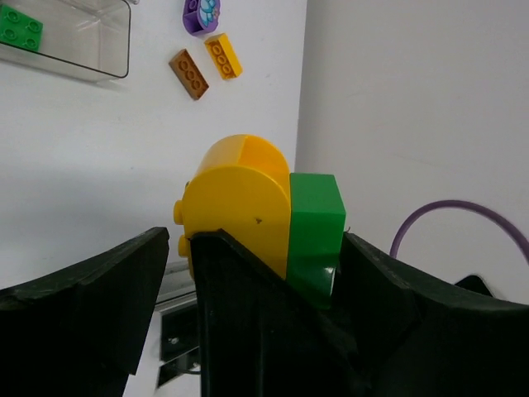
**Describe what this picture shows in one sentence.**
A black gripper holds a yellow rounded toy block and a green block above a white surface, with a clear container and a few other toy bricks nearby.

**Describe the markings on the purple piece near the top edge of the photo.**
It has a round, light blue face with a multicoloured design on it.

**What is the distance between the camera and the rounded yellow lego at column 235, row 194?**
Approx. 10.9 cm.

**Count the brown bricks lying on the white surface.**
There is one brown brick.

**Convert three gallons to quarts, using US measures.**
12 quarts

**Is the gap between the fingertips and the green lego at column 316, row 218 smaller than 6 cm?**
Yes.

**How far should you strafe to line up with the rounded yellow lego at column 235, row 194?**
0.3 cm to the left.

